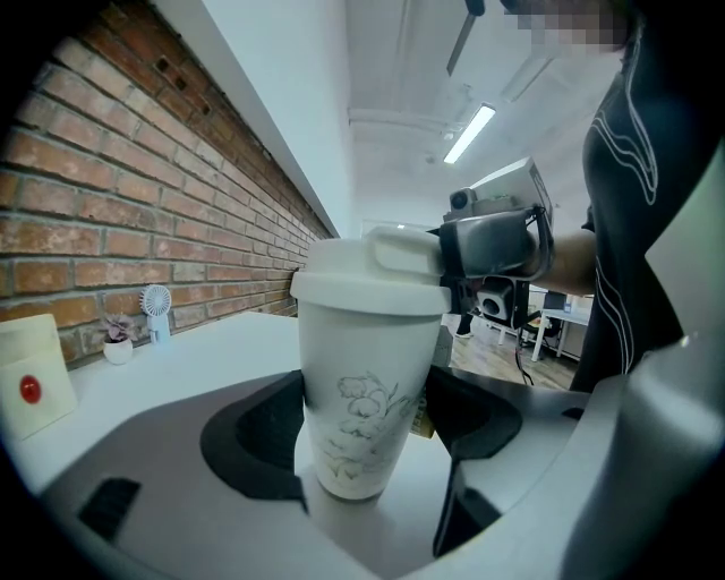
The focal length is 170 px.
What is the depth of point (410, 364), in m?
0.06
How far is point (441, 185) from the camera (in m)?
3.03
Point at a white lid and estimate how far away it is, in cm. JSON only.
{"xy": [386, 272], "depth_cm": 5.4}
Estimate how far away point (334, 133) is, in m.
1.12
